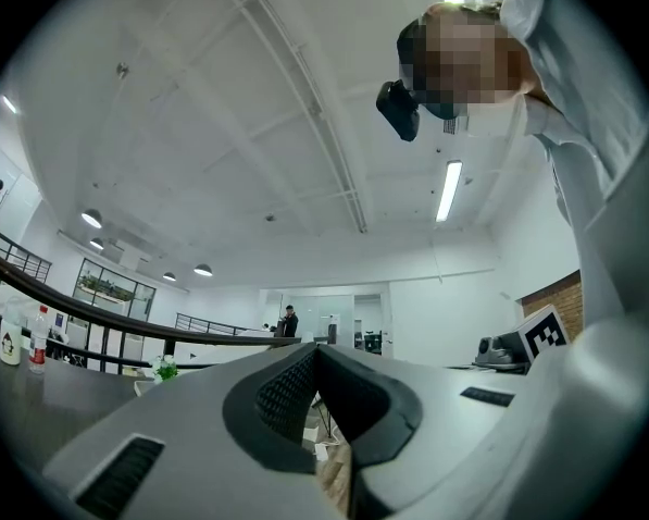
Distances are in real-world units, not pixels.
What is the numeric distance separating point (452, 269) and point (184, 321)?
8174 millimetres

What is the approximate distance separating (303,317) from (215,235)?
3927 millimetres

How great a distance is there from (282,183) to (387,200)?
6.775 ft

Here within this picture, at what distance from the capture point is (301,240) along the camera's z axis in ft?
14.19

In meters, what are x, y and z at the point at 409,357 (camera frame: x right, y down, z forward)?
(1.708, 1.960, 2.824)

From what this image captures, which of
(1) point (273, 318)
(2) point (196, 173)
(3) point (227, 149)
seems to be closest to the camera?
(3) point (227, 149)

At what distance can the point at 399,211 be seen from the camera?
330.1 centimetres

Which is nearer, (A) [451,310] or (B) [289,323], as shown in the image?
(A) [451,310]

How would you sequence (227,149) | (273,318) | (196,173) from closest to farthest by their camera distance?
(227,149) < (196,173) < (273,318)

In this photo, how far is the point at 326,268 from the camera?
3871 millimetres

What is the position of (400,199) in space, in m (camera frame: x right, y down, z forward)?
(1.504, -1.192, 2.979)

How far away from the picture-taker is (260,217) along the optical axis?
379.3cm

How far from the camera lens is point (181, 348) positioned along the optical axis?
414.3 centimetres

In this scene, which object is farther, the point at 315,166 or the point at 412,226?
the point at 412,226

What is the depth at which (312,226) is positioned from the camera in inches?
156.13

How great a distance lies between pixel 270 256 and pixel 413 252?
365.5 cm

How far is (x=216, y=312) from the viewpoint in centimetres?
472.6

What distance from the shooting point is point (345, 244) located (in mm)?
3921

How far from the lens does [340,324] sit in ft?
16.78

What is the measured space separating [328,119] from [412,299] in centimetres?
340.1

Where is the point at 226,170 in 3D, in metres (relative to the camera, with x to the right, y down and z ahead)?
(-1.813, -1.672, 2.558)

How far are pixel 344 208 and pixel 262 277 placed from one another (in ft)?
9.24
